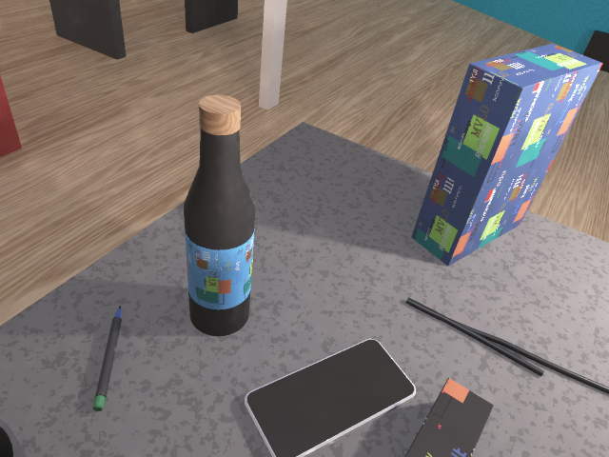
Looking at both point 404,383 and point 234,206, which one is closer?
point 234,206

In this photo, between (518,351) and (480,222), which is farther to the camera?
(480,222)

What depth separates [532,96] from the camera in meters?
0.468

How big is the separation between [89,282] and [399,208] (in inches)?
15.73

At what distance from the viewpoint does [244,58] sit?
267.1 centimetres

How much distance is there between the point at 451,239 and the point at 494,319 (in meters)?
0.101

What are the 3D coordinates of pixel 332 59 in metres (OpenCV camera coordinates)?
(0.162, -0.973, 2.807)

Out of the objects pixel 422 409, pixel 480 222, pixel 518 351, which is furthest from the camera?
pixel 480 222

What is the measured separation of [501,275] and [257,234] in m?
0.302

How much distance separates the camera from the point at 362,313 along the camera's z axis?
0.520m

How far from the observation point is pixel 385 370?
0.458 m

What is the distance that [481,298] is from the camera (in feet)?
1.829

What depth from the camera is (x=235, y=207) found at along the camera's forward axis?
0.388m

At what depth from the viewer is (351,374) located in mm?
451

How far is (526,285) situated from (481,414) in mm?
236

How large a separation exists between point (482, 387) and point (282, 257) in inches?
9.97

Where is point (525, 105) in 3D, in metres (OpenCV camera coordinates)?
(0.213, -0.119, 0.470)

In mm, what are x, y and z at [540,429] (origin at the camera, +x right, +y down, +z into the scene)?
(213, 181, 438)

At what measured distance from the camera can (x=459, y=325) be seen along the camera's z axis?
20.26 inches

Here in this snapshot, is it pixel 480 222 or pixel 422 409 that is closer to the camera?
pixel 422 409

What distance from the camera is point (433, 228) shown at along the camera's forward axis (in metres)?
0.590

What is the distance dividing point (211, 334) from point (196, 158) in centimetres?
147.3

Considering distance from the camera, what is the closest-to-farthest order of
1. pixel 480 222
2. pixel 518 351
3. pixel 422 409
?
pixel 422 409, pixel 518 351, pixel 480 222
